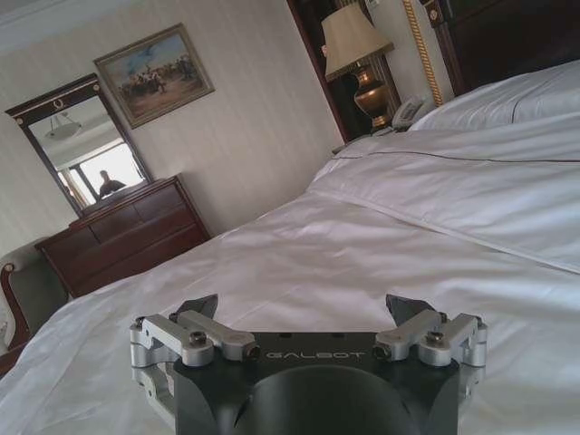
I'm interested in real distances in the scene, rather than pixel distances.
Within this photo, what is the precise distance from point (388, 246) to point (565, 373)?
1.271ft

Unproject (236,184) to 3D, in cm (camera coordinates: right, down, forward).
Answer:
(-46.2, -33.9, 335.2)

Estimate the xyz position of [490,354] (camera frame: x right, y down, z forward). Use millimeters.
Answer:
(220, 145, 379)

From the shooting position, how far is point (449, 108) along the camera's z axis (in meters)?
1.423

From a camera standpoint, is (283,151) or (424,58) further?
(283,151)

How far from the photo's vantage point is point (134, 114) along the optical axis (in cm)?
304.0

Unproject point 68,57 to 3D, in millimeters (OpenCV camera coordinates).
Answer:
(-1773, -1328, 2864)

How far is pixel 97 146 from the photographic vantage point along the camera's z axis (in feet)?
9.790

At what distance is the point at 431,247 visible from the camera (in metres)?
0.623

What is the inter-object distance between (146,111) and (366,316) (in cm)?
305.2

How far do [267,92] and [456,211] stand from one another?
9.600ft

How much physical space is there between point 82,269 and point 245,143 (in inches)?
67.67

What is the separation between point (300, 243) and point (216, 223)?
2.523m

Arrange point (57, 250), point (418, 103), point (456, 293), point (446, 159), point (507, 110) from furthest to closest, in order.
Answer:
1. point (57, 250)
2. point (418, 103)
3. point (507, 110)
4. point (446, 159)
5. point (456, 293)

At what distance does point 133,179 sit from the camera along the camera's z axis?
3.094 metres

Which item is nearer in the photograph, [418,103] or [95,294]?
[95,294]

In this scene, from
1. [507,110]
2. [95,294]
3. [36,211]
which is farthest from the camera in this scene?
[36,211]

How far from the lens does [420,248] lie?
63.9 centimetres

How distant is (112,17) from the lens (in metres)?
2.890

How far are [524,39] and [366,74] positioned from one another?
3.032 ft

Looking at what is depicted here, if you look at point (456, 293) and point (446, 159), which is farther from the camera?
point (446, 159)

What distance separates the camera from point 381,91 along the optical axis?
2.129 metres

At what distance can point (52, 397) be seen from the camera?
70.8 centimetres
